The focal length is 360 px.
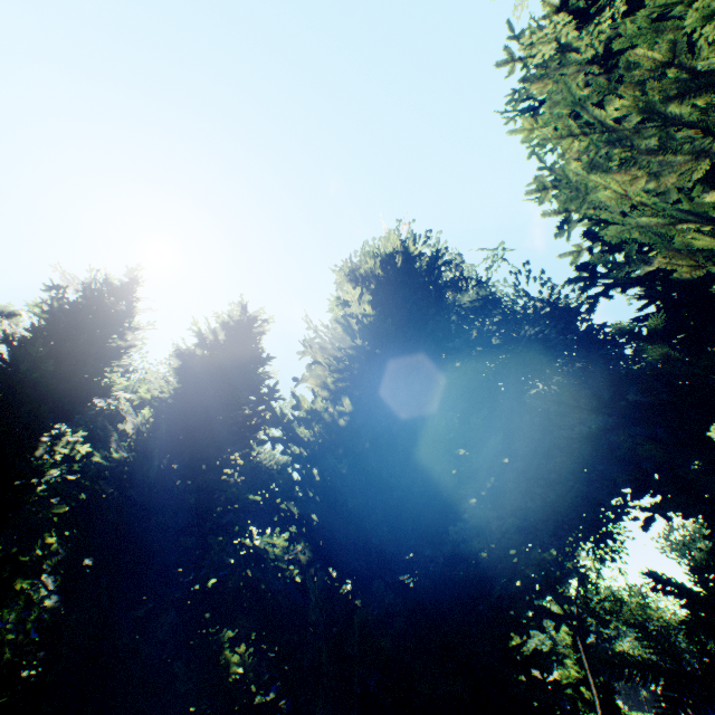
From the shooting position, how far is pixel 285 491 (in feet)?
26.3

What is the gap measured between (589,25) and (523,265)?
16.4 metres

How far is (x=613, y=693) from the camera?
4556 centimetres

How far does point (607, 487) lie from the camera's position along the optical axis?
20.0 feet

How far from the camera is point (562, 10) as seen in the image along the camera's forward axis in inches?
347

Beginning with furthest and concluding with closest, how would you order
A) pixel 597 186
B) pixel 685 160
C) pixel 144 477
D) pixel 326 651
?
pixel 144 477, pixel 685 160, pixel 326 651, pixel 597 186

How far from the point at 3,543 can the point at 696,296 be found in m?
31.3

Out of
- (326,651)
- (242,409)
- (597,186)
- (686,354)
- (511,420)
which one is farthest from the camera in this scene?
(511,420)

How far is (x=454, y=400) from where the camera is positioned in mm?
18812

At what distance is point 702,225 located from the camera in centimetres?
376

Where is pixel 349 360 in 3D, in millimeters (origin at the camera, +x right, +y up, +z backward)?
(-222, -74, -9477)

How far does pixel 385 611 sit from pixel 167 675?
3972mm

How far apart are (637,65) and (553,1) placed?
12.5 ft

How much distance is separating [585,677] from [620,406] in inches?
2545

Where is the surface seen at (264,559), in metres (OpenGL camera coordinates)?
(-1.92, -4.16, -7.37)

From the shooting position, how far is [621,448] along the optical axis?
4.48 meters

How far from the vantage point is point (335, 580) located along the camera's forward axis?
6832mm

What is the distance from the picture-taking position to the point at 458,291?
70.3 ft

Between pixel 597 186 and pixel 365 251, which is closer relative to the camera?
pixel 597 186

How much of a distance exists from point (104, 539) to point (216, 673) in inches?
136

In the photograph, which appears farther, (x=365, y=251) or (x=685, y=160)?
(x=365, y=251)

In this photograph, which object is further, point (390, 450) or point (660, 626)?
point (660, 626)

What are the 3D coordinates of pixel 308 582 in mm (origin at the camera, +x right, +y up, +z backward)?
(-603, -2794, -4438)
